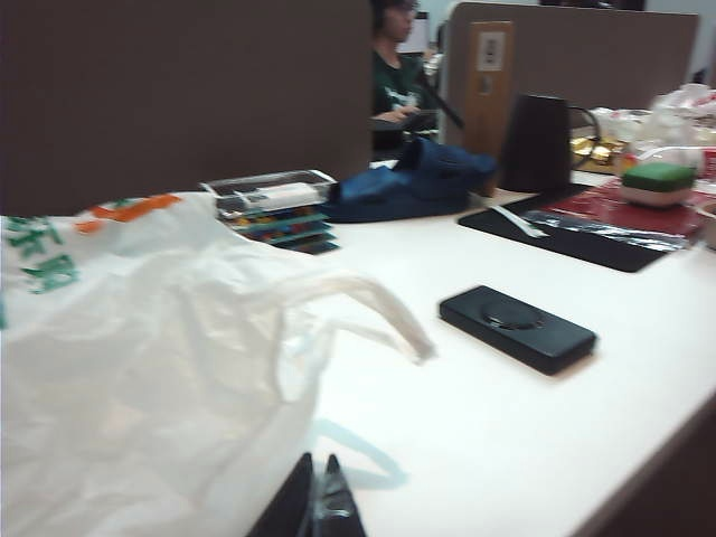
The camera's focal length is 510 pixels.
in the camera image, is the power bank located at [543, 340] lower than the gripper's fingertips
No.
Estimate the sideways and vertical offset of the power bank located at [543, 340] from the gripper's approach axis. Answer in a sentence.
The sideways and vertical offset from the gripper's axis to the power bank located at [543, 340] is 6.2 inches right and 7.4 inches down.
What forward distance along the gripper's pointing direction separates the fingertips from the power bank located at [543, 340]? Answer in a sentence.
The gripper's remaining advance to be level with the power bank located at [543, 340] is 11.5 inches.
